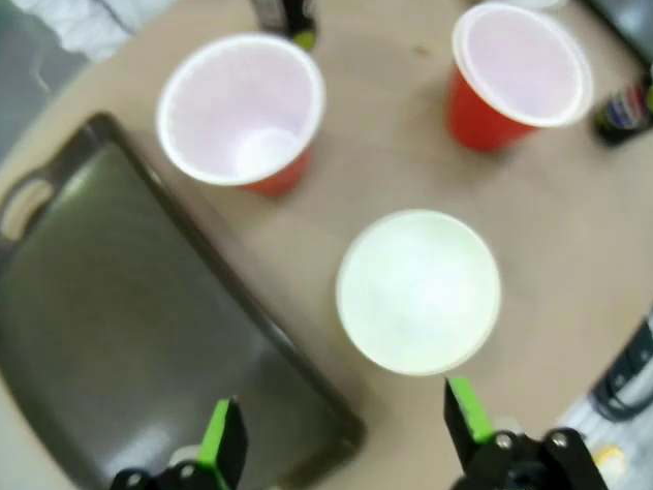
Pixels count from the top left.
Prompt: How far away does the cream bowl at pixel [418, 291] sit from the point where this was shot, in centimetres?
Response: 25.1 centimetres.

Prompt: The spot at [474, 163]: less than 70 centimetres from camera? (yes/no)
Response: Yes.

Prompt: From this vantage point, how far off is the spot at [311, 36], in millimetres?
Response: 295 millimetres.

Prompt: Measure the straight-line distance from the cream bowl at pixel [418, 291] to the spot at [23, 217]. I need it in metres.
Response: 0.384 metres.

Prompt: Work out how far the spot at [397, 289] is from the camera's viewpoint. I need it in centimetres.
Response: 25.1 centimetres.

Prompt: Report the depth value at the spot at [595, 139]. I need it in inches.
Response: 11.7 inches.

